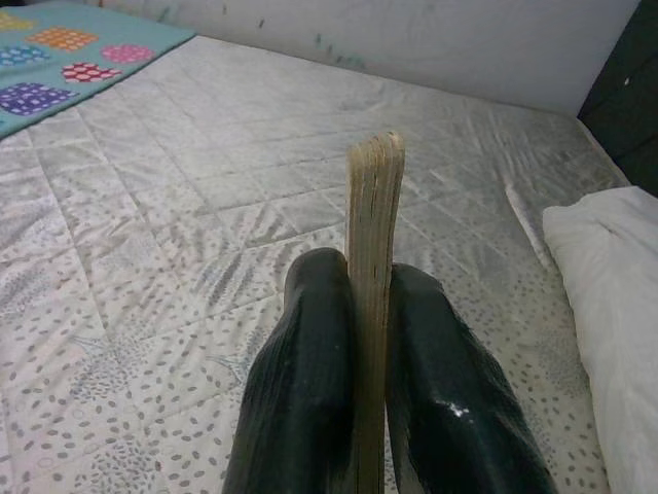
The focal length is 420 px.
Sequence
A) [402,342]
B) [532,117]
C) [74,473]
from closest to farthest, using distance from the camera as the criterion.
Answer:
[402,342] < [74,473] < [532,117]

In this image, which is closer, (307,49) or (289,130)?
(289,130)

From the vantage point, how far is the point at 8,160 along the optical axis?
2.196 feet

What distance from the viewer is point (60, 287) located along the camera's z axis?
49.5cm

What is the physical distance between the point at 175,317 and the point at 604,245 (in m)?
0.557

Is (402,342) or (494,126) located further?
(494,126)

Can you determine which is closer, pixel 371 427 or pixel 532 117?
pixel 371 427

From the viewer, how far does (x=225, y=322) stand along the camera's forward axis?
1.612ft

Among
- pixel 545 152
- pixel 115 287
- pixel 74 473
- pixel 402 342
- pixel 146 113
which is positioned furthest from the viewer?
pixel 545 152

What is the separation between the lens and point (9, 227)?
0.558 metres

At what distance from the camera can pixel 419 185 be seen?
812 millimetres

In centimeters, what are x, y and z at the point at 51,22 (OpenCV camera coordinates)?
(-76.4, -61.0, 113.7)

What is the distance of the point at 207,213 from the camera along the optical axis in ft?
2.107

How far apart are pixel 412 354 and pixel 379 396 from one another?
2.2 cm

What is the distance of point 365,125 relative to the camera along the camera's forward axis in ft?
3.225

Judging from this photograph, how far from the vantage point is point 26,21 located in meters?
1.106

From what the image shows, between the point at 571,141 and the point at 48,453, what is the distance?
1.240 meters

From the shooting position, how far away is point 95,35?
112.1 cm

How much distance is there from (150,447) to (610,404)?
1.458ft

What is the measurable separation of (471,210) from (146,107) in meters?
0.696

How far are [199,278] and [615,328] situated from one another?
49.1 centimetres

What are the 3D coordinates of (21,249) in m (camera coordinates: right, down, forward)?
(-0.398, 0.004, 0.532)

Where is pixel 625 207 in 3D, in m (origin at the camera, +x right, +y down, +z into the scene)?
(0.430, -0.057, 0.612)
